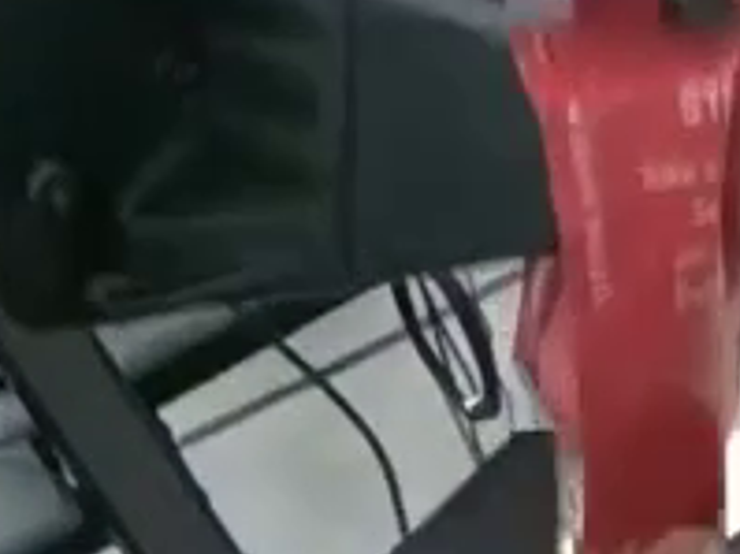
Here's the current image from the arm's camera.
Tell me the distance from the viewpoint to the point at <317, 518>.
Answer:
About 82.6 inches.
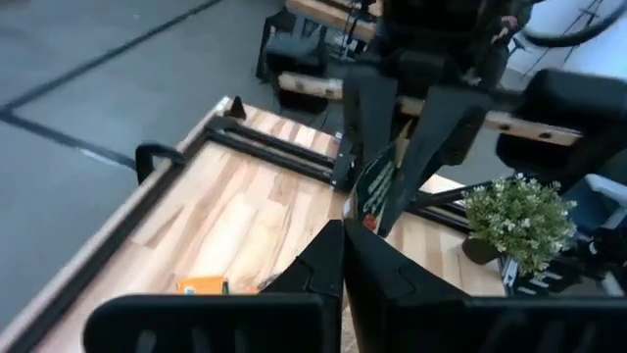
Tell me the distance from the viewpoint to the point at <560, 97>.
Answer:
About 5.7 inches.
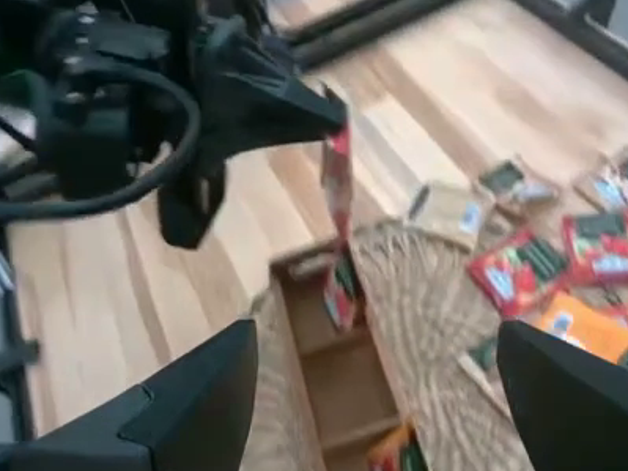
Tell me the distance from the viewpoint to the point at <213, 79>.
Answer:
About 9.8 inches.
